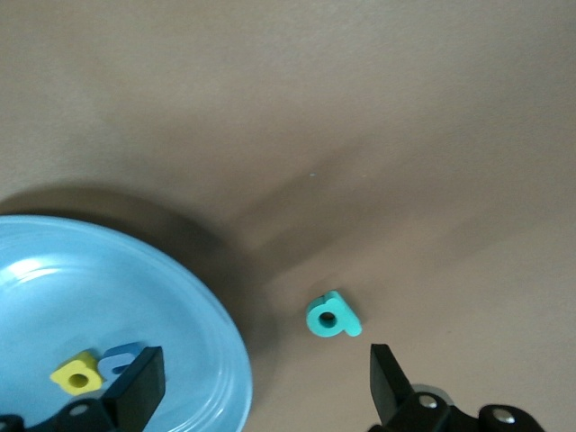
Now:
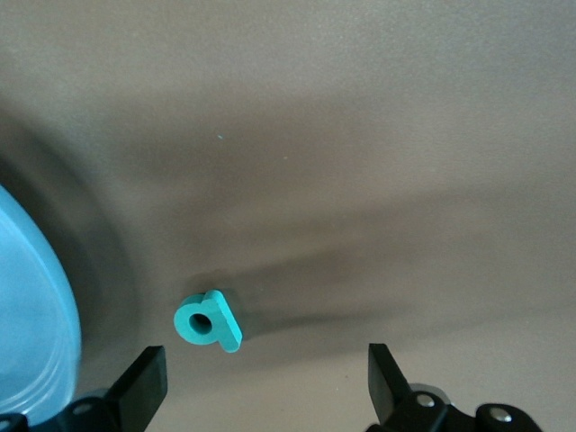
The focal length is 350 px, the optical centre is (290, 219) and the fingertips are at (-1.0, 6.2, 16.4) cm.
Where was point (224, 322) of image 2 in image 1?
[345, 313]
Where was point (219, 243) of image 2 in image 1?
[326, 254]
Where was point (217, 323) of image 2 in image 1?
[340, 316]
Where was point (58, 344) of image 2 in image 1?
[222, 366]
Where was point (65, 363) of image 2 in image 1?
[232, 381]
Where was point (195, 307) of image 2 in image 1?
[321, 307]
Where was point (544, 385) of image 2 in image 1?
out of view
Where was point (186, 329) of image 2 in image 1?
[317, 327]
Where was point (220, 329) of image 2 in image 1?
[343, 320]
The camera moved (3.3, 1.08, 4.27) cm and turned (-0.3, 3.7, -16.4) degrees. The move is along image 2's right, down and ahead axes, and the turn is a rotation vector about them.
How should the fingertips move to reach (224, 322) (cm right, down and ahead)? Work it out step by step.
Match in image 1: (345, 313)
Lens distortion: small
With the camera's turn undone = (345, 313) rotated by (0.3, -3.7, 16.4) degrees = (294, 319)
Parallax in x = 294 - 224 = 70 px
Pixels from centre = 294 - 290 = 4 px
Depth = (focal length · move right - pixels from centre · move ahead) / parallax = (350 · 3.3 - 4 · 4.27) / 70 = (1155 - 17.08) / 70 = 1137.92 / 70 = 16.3 cm
Right of the camera = (x - centre x) · depth / focal length = (224 - 290) · 16.3 / 350 = -3.1 cm
Down from the camera = (y - centre y) · depth / focal length = (322 - 219) · 16.3 / 350 = 4.8 cm
Offset = (right, down, depth) - fingertips = (-3.1, 4.8, 16.3) - (-1.0, 6.2, 16.4) = (-2.1, -1.4, -0.1) cm
Is that point where the fingertips would close? maybe
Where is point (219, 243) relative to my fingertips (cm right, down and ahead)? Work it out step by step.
Match in image 1: (326, 254)
Lens distortion: small
With the camera's turn undone = (326, 254) rotated by (0.3, -3.7, 16.4) degrees = (293, 258)
Parallax in x = 293 - 219 = 74 px
Pixels from centre = 293 - 290 = 3 px
Depth = (focal length · move right - pixels from centre · move ahead) / parallax = (350 · 3.3 - 3 · 4.27) / 74 = (1155 - 12.81) / 74 = 1142.19 / 74 = 15.4 cm
Right of the camera = (x - centre x) · depth / focal length = (219 - 290) · 15.4 / 350 = -3.1 cm
Down from the camera = (y - centre y) · depth / focal length = (243 - 219) · 15.4 / 350 = 1.1 cm
Offset = (right, down, depth) - fingertips = (-3.1, 1.1, 15.4) - (-1.0, 6.2, 16.4) = (-2.1, -5.1, -1.0) cm
Is that point where the fingertips would close? no
